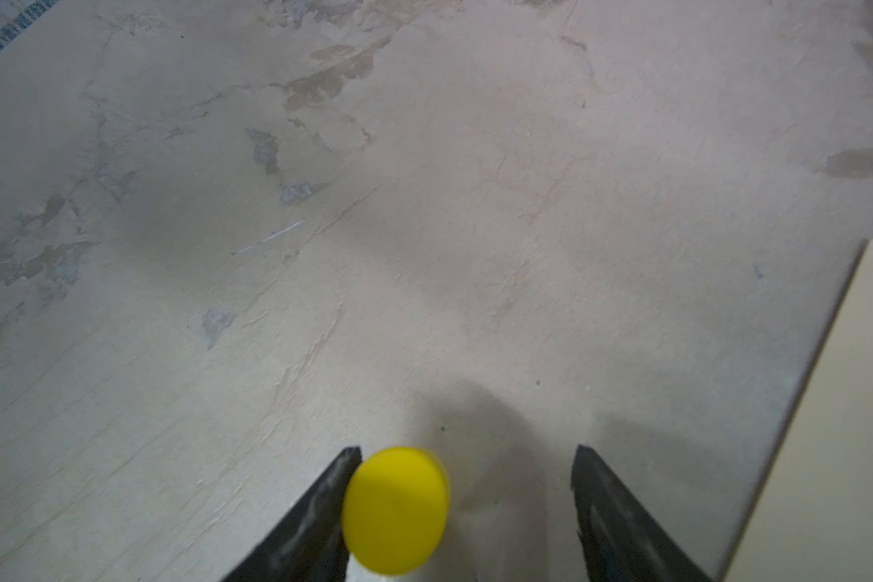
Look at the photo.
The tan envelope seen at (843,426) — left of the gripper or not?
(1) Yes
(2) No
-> (2)
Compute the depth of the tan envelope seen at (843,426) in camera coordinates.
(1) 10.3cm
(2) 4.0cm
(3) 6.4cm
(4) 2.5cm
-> (1)
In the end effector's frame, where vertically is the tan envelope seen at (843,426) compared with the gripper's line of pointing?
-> 0.4cm up
